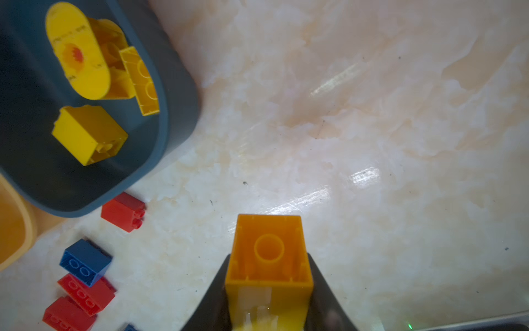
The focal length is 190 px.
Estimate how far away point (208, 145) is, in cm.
18.3
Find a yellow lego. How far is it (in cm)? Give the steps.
Position in the image: (269, 251)
Edge pixels: (227, 272), (311, 274)
Apparent size = √((311 − 227)² + (274 − 272)²) = 84 px
Actual size ≈ 3.2 cm
Distance from the camera = focal length × actual size ÷ apparent size = 190 × 3.2 ÷ 84 = 7.2 cm
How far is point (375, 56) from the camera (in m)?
0.141
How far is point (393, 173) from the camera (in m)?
0.163
